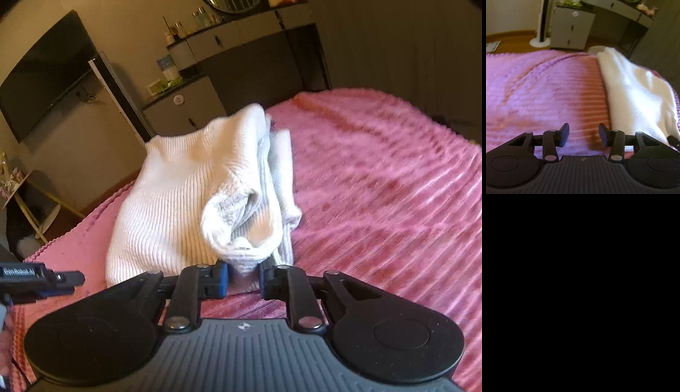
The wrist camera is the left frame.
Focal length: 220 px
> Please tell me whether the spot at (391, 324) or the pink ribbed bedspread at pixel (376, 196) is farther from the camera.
the pink ribbed bedspread at pixel (376, 196)
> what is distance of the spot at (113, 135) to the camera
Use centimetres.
146 cm
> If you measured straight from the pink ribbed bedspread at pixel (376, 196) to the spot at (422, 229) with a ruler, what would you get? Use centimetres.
5 cm
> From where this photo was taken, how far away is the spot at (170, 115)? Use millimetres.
1113 mm
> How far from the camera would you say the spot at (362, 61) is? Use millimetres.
863 mm
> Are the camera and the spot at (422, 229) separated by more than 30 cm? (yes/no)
no
